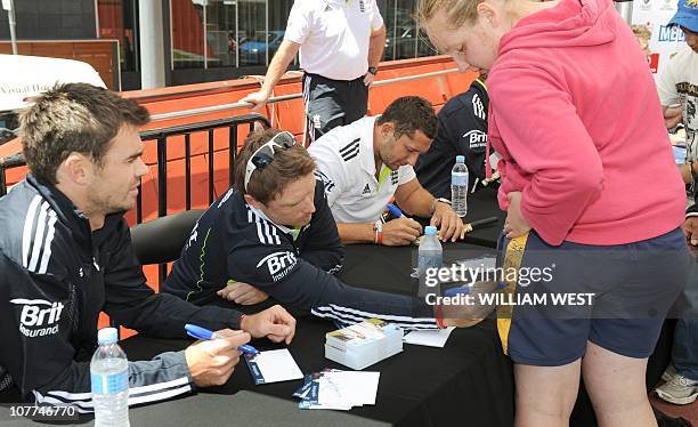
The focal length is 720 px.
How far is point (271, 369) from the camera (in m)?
1.566
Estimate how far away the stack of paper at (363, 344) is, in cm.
162.0
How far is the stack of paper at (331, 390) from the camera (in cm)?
146.3
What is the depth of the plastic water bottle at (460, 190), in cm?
302.0
